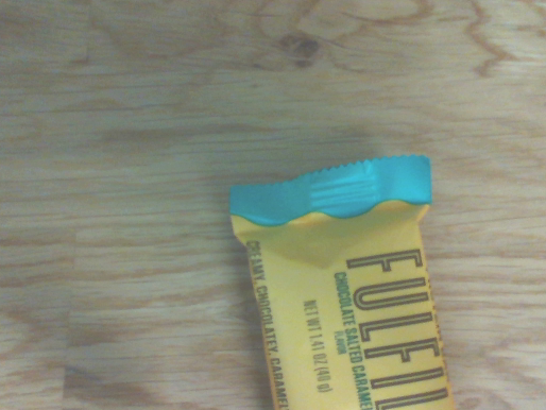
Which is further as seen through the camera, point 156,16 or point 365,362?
point 156,16

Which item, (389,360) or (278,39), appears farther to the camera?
(278,39)

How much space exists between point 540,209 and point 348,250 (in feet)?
0.21

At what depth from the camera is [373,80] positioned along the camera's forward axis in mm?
205

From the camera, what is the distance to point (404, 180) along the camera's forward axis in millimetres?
186

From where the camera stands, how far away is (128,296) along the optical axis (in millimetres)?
190

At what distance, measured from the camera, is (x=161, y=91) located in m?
0.20

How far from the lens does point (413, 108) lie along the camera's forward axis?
8.06 inches

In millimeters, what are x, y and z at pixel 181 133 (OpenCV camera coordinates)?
(-28, -22, 199)

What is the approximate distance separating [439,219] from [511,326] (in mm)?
38

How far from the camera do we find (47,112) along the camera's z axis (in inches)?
7.75

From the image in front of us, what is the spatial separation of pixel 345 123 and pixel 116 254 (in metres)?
0.08

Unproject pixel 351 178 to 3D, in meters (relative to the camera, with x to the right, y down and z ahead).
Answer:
(0.022, -0.007, 0.186)

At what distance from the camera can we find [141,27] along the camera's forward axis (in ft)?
0.67

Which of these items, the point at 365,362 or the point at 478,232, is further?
the point at 478,232

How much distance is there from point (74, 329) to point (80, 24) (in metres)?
0.09

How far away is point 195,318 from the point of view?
0.623 feet

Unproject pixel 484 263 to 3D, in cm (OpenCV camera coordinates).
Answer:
(6.4, 1.8, 19.8)

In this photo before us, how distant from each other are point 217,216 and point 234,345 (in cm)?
3.9

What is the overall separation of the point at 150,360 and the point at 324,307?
5.4 cm

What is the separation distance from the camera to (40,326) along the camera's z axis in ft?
0.61
